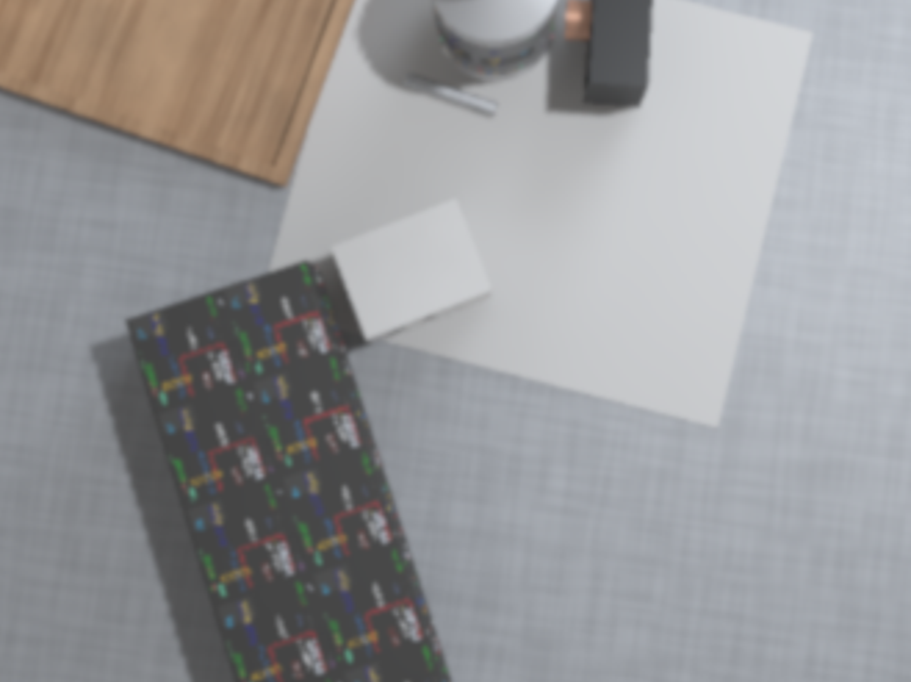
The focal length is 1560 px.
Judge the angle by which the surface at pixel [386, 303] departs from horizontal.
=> 0°
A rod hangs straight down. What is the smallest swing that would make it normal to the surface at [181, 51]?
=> 0°
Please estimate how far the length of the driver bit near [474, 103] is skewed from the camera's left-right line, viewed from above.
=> 20°
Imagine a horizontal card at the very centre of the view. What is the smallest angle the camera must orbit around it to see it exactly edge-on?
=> 86°
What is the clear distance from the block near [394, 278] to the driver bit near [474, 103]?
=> 5.4 cm
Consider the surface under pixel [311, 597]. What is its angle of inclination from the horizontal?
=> 0°
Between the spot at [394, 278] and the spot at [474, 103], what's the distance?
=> 11.2 cm
